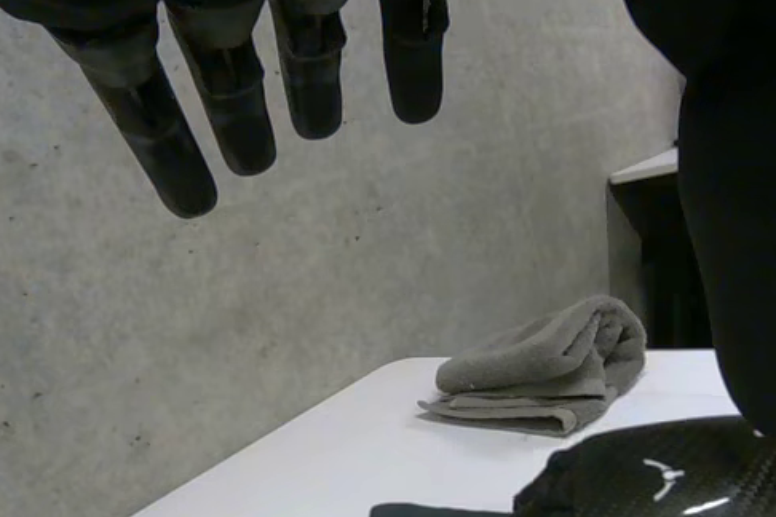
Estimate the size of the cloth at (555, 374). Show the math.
Real size ≈ 23.6 cm
Edges: (448, 417), (644, 340)
Size in pixels = √((644 − 448)² + (417 − 340)²) = 211 px
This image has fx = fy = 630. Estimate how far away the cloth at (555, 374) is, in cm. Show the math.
Distance from the camera = focal length × real size ÷ size in pixels = 630 × 23.6 ÷ 211 = 70.5 cm
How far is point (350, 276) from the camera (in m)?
0.986
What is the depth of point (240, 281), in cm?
83.2
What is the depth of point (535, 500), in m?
0.304
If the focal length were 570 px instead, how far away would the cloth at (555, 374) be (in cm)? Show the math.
Distance from the camera = focal length × real size ÷ size in pixels = 570 × 23.6 ÷ 211 = 63.8 cm
